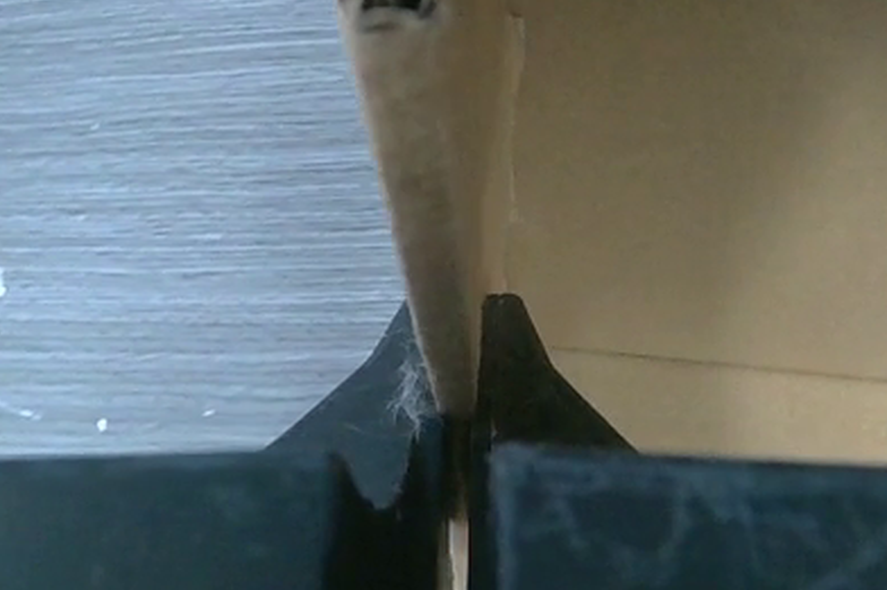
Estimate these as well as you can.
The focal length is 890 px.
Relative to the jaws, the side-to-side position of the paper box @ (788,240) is 7.8cm right.
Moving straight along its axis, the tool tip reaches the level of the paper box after 4.4cm.
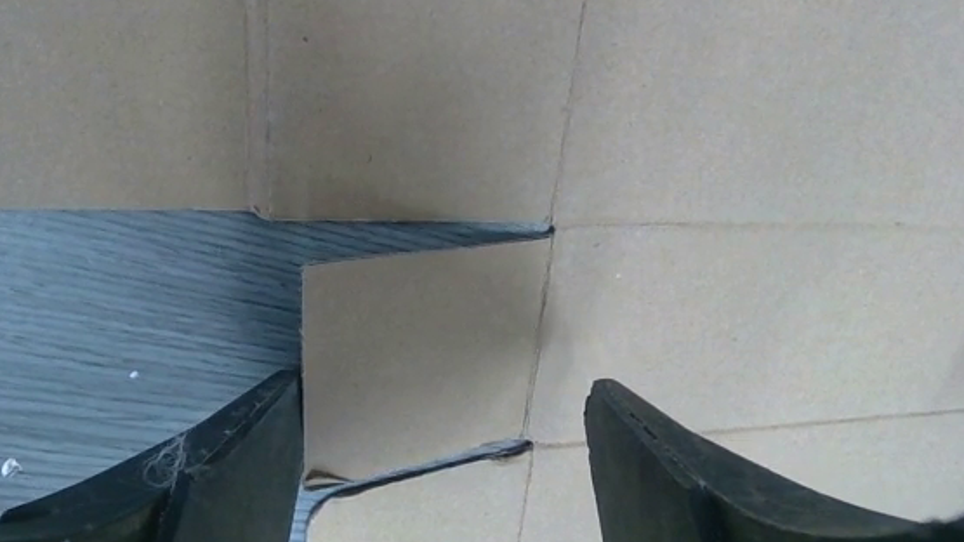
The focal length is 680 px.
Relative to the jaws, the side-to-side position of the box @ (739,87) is 6.6cm right.
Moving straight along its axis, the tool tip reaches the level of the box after 5.1cm.
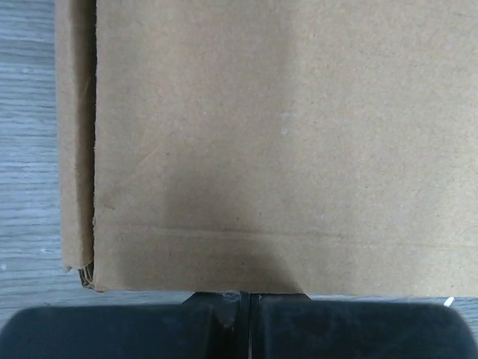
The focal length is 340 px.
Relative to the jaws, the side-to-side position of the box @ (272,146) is 0.7cm right.
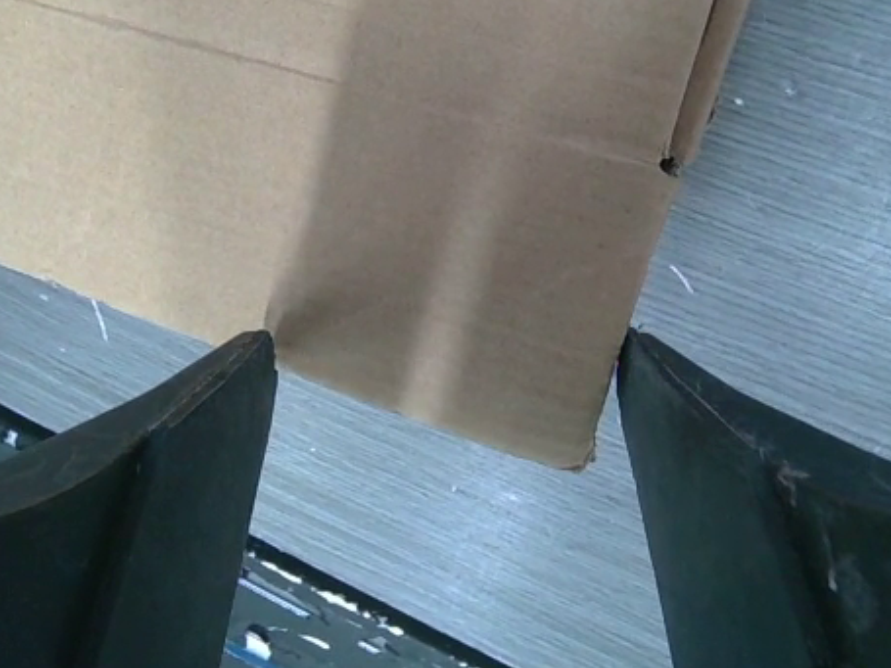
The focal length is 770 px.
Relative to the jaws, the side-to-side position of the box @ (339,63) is 1.7cm left.
